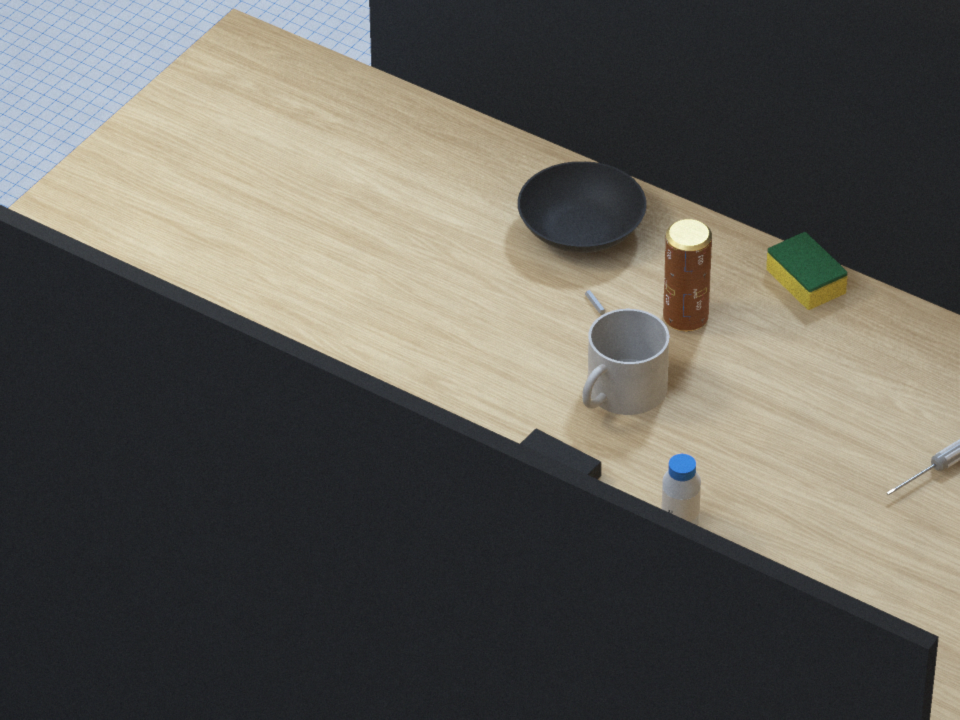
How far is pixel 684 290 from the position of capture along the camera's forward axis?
4626 millimetres

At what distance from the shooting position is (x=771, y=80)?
509.5cm

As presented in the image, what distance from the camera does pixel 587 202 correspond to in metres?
4.833

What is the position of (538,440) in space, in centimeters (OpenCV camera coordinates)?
(6.6, 9.0, 451.1)

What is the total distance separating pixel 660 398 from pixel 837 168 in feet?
2.167

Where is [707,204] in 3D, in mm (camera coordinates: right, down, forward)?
(300, -205, 5302)

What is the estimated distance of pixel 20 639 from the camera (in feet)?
15.670

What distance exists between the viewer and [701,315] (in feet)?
15.290

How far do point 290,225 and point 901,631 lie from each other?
1.230 m

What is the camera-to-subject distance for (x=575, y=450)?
449.9cm

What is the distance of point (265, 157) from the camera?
16.094 ft

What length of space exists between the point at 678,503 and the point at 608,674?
32.3 cm

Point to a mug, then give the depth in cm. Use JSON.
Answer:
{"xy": [627, 362], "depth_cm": 452.2}

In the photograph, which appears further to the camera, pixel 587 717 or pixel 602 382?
pixel 602 382

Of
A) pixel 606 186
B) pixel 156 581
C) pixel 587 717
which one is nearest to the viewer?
pixel 587 717

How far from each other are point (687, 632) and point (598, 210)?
0.919m

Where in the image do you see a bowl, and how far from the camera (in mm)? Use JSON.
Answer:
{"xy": [581, 206], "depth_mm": 4830}

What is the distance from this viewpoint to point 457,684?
4.312 meters

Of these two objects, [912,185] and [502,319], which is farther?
[912,185]
